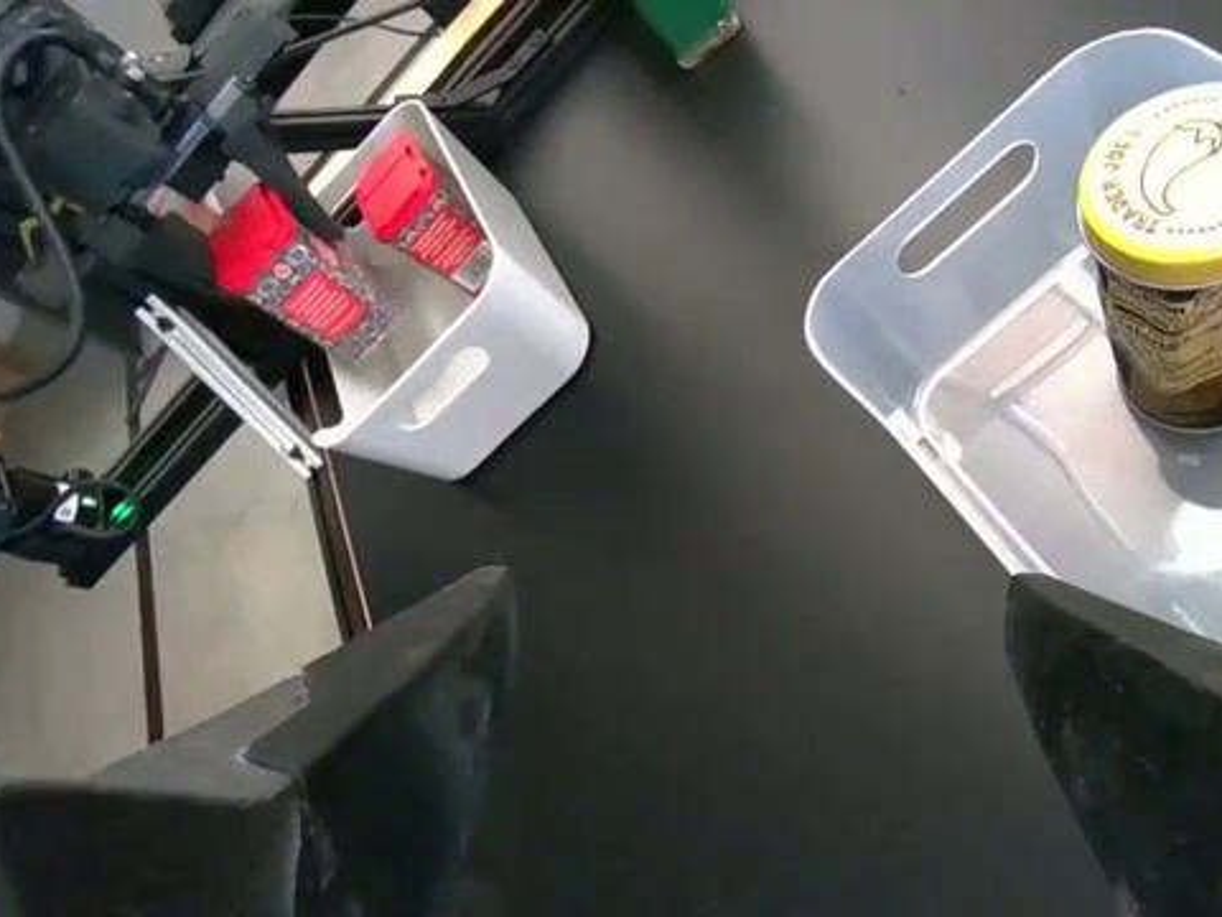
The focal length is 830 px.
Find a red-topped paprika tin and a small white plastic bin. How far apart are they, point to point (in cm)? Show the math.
Red-topped paprika tin: at (283, 268), depth ≈ 40.8 cm
Small white plastic bin: at (477, 355), depth ≈ 39.5 cm
Difference in the image plane ≈ 11.0 cm
Depth difference = 40.8 - 39.5 = 1.3 cm
Total distance = √(difference in the image plane² + depth difference²) = √(11.0² + 1.3²) = 11.1 cm
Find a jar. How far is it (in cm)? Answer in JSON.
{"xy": [1205, 174], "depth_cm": 18.6}
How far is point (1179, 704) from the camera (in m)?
0.074
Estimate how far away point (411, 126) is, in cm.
47.0
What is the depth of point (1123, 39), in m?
0.242
